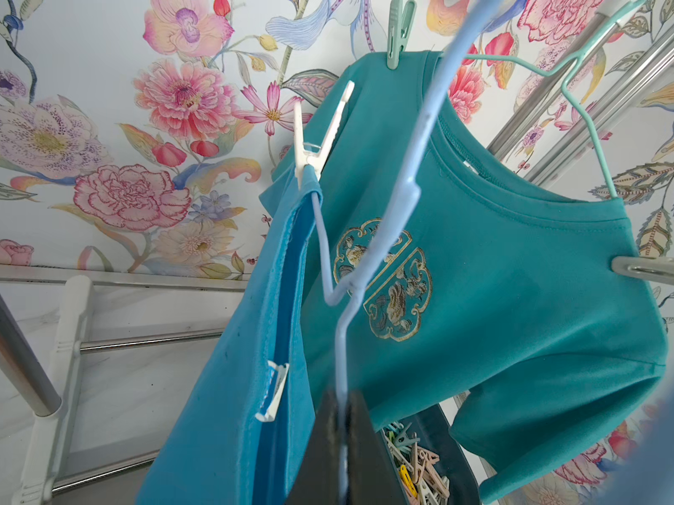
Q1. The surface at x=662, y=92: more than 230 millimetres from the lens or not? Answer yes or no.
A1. yes

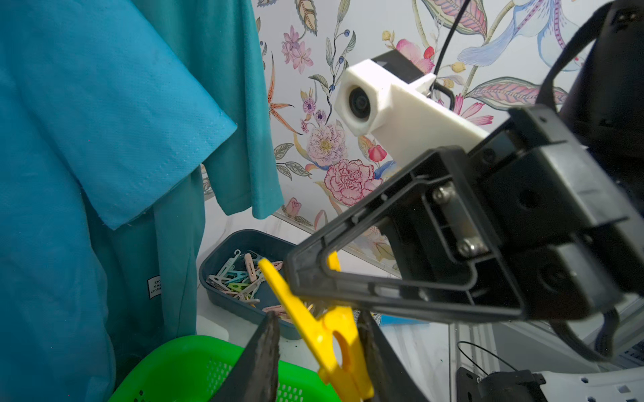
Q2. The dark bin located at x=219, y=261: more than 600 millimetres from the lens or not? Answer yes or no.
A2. no

